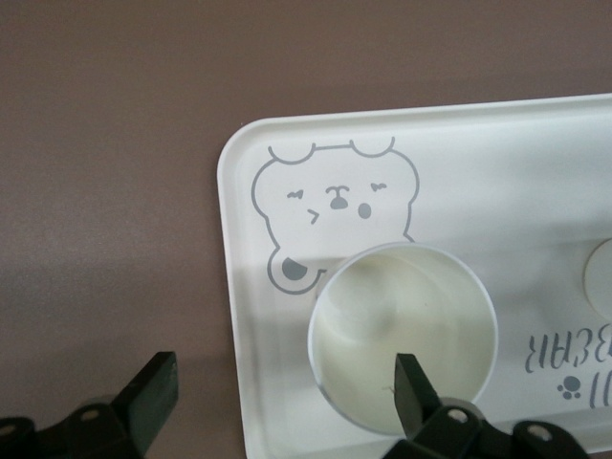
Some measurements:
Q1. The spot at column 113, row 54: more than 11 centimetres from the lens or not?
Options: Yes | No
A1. Yes

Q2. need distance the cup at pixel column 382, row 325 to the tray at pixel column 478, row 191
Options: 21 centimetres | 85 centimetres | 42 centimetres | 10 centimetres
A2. 10 centimetres

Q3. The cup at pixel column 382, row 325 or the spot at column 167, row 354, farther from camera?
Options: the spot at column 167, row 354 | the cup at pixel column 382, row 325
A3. the cup at pixel column 382, row 325

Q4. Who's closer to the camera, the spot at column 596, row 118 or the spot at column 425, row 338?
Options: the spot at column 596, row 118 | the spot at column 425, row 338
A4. the spot at column 425, row 338

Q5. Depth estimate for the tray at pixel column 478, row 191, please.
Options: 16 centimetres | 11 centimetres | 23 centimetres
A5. 23 centimetres

